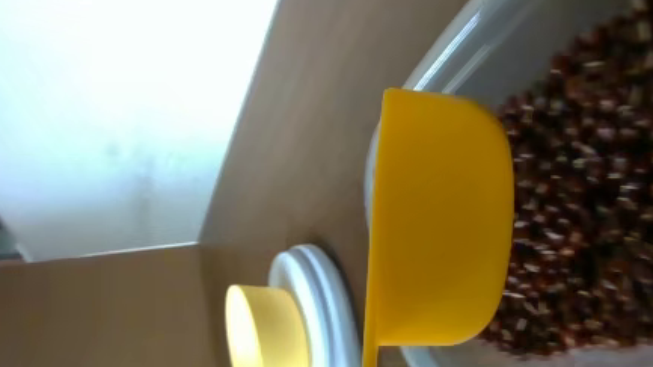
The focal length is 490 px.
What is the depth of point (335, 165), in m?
0.429
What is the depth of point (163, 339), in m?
1.139
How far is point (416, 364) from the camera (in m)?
0.190
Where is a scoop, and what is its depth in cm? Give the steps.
Location: (444, 203)
Endpoints: (370, 244), (508, 256)
Span in the image = √((508 - 370)² + (256 - 244)²) = 139 px
Physical span ≈ 3.0 cm
Distance from the camera = focal length × physical span / span in the image = 490 × 3.0 / 139 = 10.6 cm
